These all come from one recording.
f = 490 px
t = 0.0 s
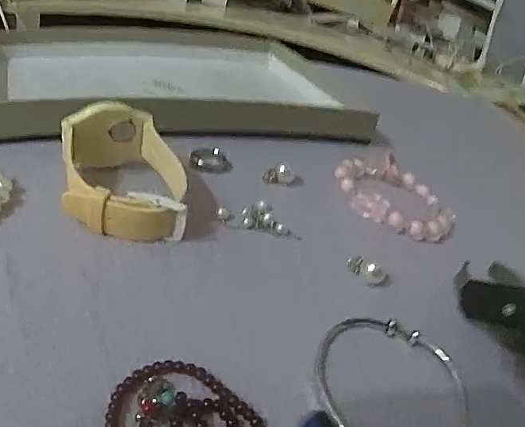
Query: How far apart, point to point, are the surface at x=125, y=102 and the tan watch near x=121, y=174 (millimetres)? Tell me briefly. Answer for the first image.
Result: Looks like 51 mm.
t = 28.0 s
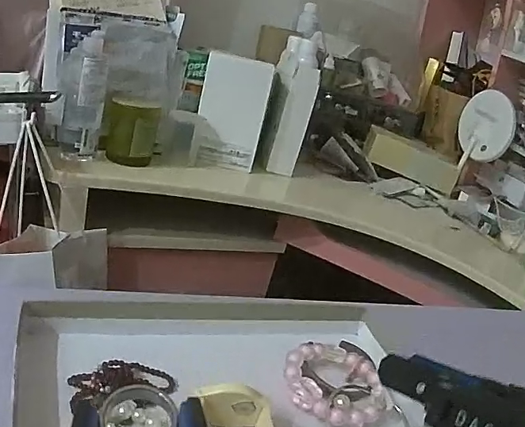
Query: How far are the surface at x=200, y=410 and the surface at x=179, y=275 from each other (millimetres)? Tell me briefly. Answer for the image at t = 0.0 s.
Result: Close to 67 mm.
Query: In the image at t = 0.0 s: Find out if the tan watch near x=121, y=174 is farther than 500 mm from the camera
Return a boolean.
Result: false
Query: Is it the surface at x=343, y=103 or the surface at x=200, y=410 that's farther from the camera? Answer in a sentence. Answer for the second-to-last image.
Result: The surface at x=343, y=103 sits farther back.
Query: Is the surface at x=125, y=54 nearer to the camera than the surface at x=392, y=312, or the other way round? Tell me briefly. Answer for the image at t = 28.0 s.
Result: The surface at x=392, y=312.
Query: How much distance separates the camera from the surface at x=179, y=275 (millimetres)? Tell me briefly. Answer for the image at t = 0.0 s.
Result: About 199 mm.
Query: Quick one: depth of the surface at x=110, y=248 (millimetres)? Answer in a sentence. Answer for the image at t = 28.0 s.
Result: The depth is 697 mm.
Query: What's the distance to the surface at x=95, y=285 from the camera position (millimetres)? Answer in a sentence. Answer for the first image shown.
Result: The camera is 181 mm from the surface at x=95, y=285.
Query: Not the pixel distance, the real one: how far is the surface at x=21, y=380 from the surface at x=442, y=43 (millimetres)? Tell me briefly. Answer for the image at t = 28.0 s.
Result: Around 1344 mm, point to point.
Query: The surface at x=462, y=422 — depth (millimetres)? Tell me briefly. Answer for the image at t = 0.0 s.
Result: 174 mm.
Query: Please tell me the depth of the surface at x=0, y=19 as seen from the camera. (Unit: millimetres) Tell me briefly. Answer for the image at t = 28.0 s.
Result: Roughly 801 mm from the viewpoint.
